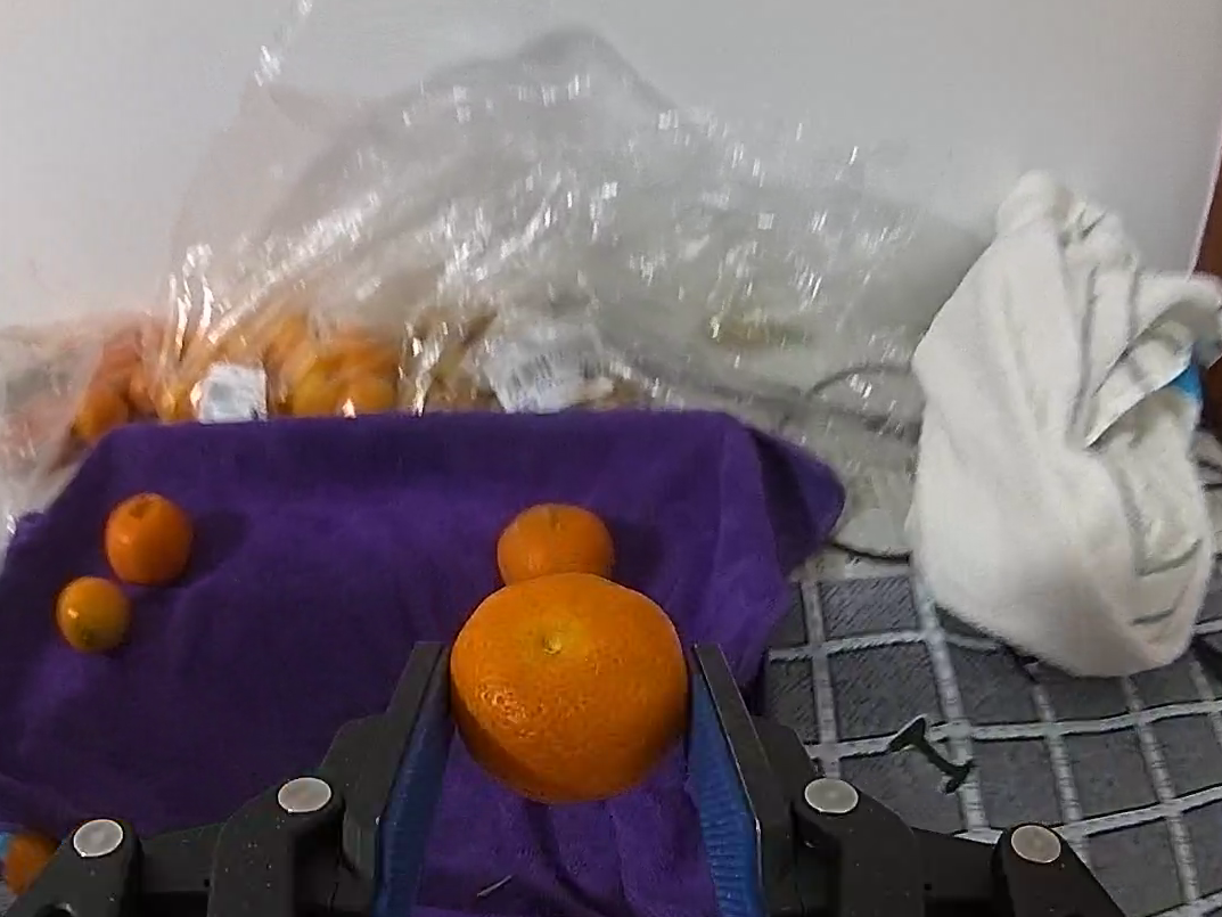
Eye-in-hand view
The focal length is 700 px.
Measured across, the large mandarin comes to 3.7 centimeters.
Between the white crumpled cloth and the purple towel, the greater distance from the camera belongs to the purple towel.
